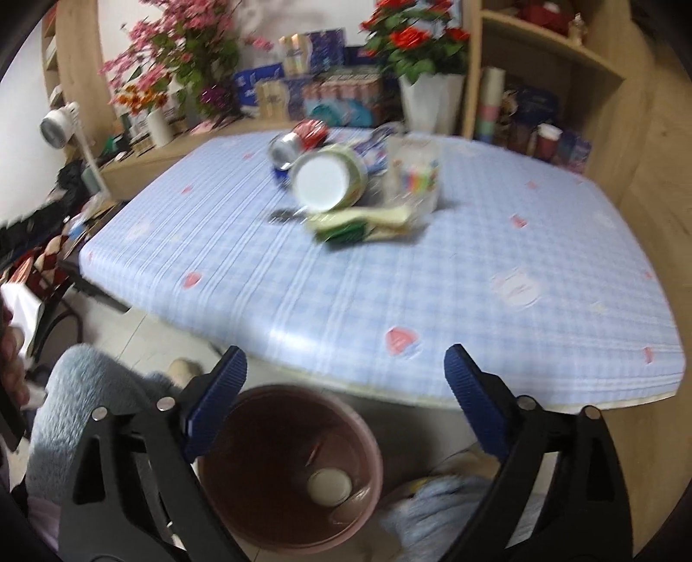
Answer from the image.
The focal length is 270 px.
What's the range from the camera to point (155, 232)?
Close to 37.9 centimeters.
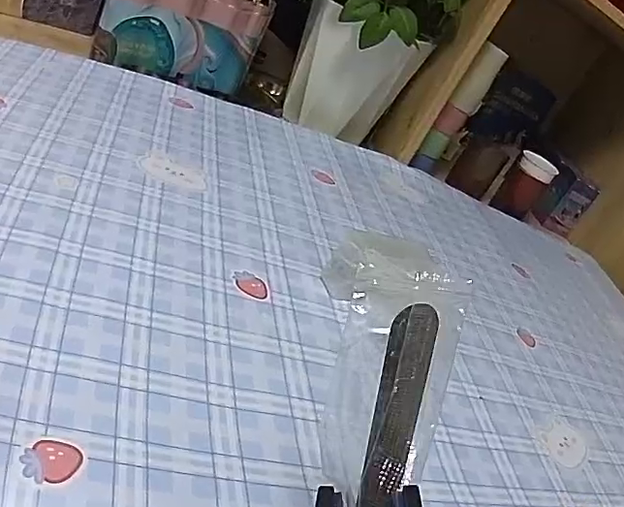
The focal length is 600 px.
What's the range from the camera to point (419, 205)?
Close to 72.2 centimeters.
